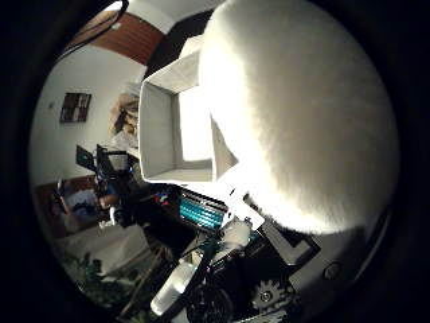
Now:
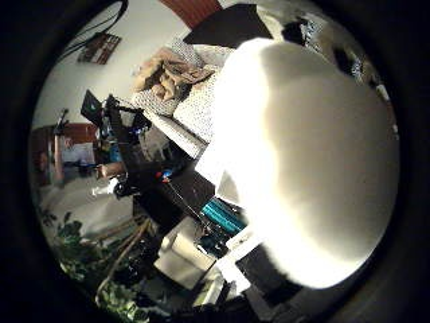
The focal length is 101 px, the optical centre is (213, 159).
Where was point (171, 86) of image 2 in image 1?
[136, 122]
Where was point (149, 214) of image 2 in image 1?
[161, 240]
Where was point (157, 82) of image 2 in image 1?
[125, 123]
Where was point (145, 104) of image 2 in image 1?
[123, 143]
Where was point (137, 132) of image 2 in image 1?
[130, 170]
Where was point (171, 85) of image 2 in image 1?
[136, 121]
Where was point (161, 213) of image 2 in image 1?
[173, 236]
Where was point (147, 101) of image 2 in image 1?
[123, 140]
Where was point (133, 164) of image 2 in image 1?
[126, 192]
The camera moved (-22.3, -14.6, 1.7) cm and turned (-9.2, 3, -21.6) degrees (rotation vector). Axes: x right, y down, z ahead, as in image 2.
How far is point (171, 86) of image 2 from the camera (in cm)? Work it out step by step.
Match in image 1: (136, 122)
Lens distortion: too large to triangulate
Depth: about 59.1 cm
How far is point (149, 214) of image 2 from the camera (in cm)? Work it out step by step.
Match in image 1: (161, 240)
Lens distortion: too large to triangulate
Depth: about 106.1 cm
